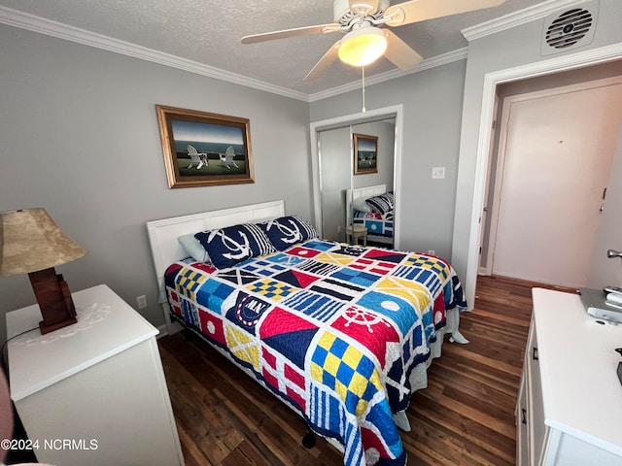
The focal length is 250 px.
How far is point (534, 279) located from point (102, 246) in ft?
14.5

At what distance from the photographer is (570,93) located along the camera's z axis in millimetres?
2578

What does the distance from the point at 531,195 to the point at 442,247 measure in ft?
4.18

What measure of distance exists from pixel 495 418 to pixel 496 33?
2644 mm

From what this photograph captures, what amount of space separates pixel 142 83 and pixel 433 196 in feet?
9.34

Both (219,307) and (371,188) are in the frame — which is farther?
(371,188)

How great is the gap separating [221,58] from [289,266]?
190cm

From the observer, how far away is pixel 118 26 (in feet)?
5.59

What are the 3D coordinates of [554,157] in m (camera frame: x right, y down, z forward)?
(2.62, -0.81, 2.74)

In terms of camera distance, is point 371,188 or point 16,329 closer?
point 16,329

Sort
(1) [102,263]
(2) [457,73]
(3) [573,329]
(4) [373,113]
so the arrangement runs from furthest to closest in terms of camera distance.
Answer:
(4) [373,113], (2) [457,73], (1) [102,263], (3) [573,329]

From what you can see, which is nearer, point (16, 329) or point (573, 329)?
point (573, 329)

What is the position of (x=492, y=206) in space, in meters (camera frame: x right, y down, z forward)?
(2.25, -0.33, 3.16)

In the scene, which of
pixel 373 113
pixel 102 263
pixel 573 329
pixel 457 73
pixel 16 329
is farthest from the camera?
pixel 373 113

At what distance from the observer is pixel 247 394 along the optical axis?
168 centimetres

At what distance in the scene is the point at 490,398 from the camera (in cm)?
157

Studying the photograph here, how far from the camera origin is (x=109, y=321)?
1.19 metres

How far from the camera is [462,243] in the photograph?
2.42 meters

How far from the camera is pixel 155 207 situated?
221 cm

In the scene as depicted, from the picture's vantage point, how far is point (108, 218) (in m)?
1.96

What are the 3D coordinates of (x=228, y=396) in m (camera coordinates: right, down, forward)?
(-0.54, 1.07, 1.67)

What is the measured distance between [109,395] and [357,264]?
1.58 m

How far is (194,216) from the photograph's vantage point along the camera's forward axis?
7.97ft
